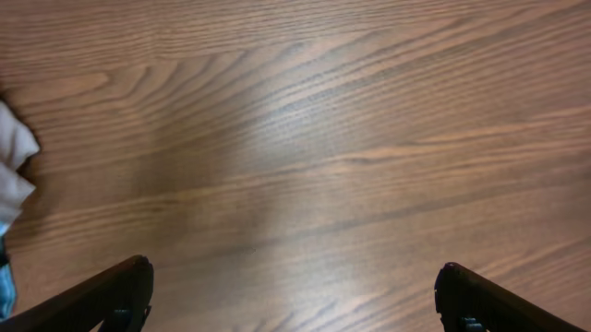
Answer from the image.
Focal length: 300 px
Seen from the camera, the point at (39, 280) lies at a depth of 291mm.
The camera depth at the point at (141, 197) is 294mm.
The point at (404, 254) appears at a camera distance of 342mm.
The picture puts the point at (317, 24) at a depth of 297mm.
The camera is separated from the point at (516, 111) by 339mm.
